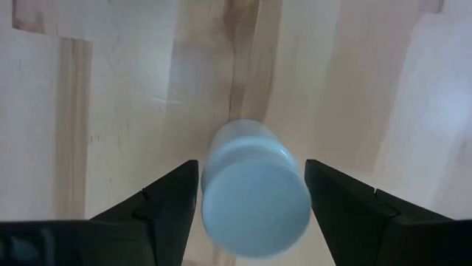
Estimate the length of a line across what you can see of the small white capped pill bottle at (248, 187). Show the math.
True size ≈ 3.4 cm
Edge pixels: (201, 189), (305, 186)
Apparent size = √((305 − 201)² + (189 − 186)²) = 104 px
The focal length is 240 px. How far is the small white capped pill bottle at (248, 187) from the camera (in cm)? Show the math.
Depth = focal length × true size ÷ apparent size = 240 × 3.4 ÷ 104 = 7.8 cm
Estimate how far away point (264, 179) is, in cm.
7.7
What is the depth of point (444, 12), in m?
0.133
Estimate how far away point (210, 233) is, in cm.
7.9
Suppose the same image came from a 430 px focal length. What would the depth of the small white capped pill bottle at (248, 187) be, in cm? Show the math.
Depth = focal length × true size ÷ apparent size = 430 × 3.4 ÷ 104 = 14.1 cm
